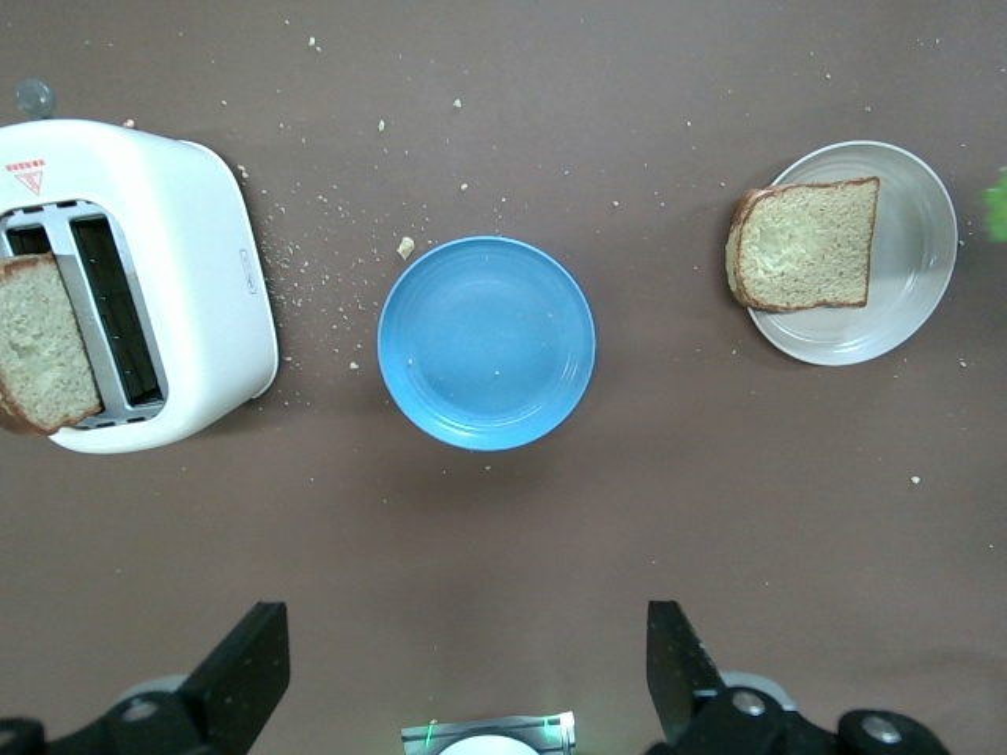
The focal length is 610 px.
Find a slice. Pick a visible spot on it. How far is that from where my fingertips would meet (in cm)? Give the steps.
Where the fingertips would meet: at (470, 614), depth ~ 16.4 cm
Slice: at (803, 236), depth ~ 52.3 cm
Ahead = object depth - fingertip depth = 52.3 - 16.4 = 35.9 cm
Right of the fingertips ~ 26.4 cm
Down from the fingertips ~ -19.0 cm
Straight-line distance = sqrt(ahead**2 + right**2 + down**2) = sqrt(35.9**2 + 26.4**2 + (-19.0)**2) = 48.4 cm
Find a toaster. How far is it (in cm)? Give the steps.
Location: (142, 216)
Opposite edges: (95, 123), (177, 440)
Size in pixels = sqrt((177 - 95)**2 + (440 - 123)**2) = 327 px
Actual size ~ 21.1 cm
Depth = focal length * actual size / size in pixels = 610 * 21.1 / 327 = 39.4 cm
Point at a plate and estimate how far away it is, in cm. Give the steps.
Location: (488, 326)
Opposite edges: (378, 343), (593, 343)
Size in pixels = 593 - 378 = 215 px
Actual size ~ 19.7 cm
Depth = focal length * actual size / size in pixels = 610 * 19.7 / 215 = 55.9 cm
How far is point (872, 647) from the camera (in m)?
0.676
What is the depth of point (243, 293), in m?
0.502
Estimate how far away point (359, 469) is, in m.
0.609
